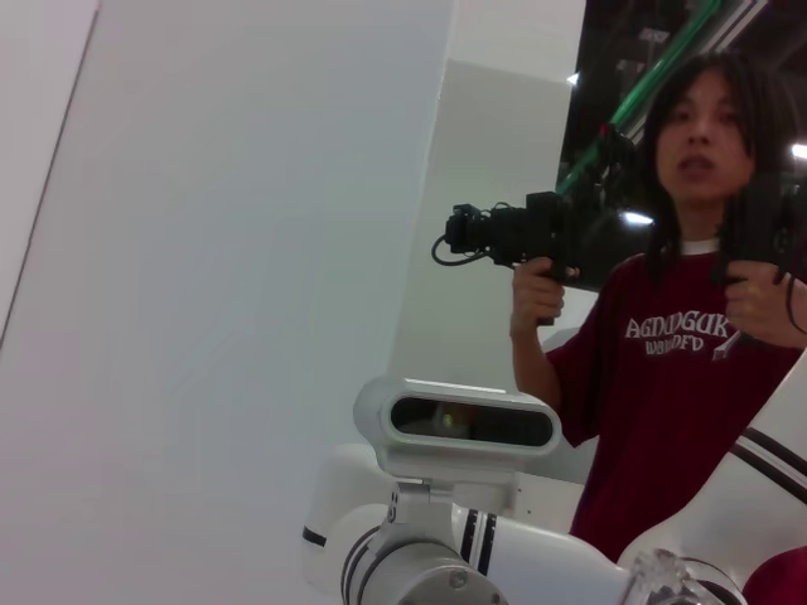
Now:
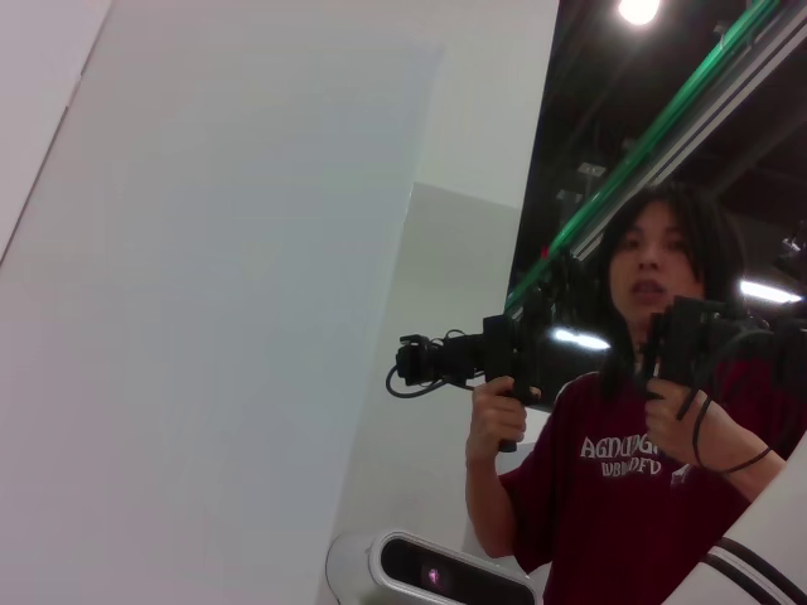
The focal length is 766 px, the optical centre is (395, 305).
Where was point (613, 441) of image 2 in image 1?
[657, 320]
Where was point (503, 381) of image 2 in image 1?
[541, 261]
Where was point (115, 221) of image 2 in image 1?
[152, 123]
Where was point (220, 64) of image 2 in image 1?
out of view
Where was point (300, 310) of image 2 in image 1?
[336, 204]
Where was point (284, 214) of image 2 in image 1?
[315, 108]
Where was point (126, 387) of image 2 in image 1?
[177, 284]
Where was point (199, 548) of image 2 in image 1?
[255, 429]
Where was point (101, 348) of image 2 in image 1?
[150, 248]
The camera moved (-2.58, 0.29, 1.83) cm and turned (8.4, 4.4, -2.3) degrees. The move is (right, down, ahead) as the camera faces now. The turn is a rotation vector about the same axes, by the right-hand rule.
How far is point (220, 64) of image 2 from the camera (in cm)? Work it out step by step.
Same point in image 1: out of view, so can't triangulate
Depth by eye ~ 90.5 cm
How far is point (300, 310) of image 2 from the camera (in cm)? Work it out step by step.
Same point in image 1: (336, 204)
Lens distortion: small
Without the rotation = (336, 204) rotated by (-8.4, -4.4, 2.3) degrees = (279, 313)
Disparity in x = 279 - 300 = -21 px
Pixels from centre = 279 - 395 = -116 px
Depth = (focal length * move right - pixels from centre * move ahead) / disparity = (766 * (-2.58) - (-116) * 1.83) / (-21) = (-1976.28 - (-212.28)) / (-21) = -1764 / (-21) = 84.0 cm
